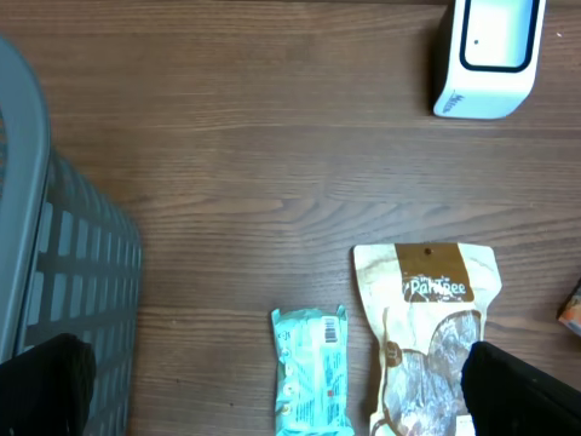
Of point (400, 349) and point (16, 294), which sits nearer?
point (16, 294)

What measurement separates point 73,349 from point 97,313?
20.7 cm

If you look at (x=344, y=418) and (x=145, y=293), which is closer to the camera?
(x=344, y=418)

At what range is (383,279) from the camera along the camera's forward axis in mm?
399

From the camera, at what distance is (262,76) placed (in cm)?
46.8

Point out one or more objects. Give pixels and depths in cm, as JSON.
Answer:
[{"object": "grey slatted basket", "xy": [80, 279], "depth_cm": 24.0}]

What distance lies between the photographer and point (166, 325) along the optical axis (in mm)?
414

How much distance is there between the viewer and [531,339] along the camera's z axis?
0.421 meters

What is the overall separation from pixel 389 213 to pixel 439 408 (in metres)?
0.198

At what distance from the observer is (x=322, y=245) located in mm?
433

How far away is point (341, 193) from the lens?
0.445 m

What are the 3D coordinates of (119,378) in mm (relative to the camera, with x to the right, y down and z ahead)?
(-150, 141, 336)

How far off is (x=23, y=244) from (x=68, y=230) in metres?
0.099

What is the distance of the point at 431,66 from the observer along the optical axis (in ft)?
1.561

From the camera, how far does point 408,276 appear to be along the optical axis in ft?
1.307

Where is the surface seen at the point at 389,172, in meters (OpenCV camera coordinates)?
(0.111, -0.051, 0.450)

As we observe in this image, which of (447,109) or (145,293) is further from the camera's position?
(447,109)

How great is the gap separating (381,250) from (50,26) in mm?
483
